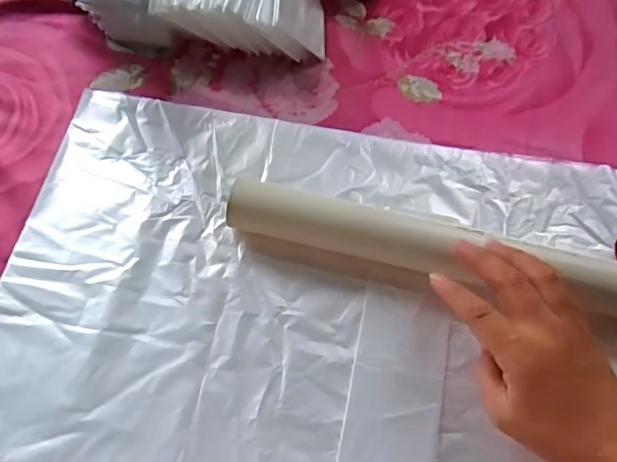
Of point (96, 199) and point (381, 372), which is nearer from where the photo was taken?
point (381, 372)

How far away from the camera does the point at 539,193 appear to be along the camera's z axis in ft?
1.310

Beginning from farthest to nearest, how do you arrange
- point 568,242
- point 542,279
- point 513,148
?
1. point 513,148
2. point 568,242
3. point 542,279

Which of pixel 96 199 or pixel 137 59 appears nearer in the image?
pixel 96 199

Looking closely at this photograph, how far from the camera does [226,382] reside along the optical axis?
0.340 m

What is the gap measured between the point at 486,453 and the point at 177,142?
334 millimetres

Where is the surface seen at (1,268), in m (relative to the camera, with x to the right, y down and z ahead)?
(-0.242, 0.030, 0.380)

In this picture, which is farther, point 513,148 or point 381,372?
point 513,148

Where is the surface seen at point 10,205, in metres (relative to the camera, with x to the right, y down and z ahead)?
(-0.247, -0.021, 0.401)

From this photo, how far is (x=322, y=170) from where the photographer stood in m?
0.409

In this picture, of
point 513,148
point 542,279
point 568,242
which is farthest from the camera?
point 513,148

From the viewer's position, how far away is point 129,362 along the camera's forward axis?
1.128 feet

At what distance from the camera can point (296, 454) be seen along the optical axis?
320 mm

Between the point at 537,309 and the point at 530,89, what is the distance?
0.841ft

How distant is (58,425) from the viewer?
0.323 metres

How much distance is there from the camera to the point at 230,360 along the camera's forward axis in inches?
13.61

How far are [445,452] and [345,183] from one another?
21.2 cm

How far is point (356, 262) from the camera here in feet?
1.222

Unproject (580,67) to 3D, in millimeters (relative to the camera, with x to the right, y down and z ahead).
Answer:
(255, -154, 469)

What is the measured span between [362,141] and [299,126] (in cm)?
5.7

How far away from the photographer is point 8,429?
12.61 inches

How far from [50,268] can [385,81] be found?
329 mm

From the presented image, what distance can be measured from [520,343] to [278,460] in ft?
0.558
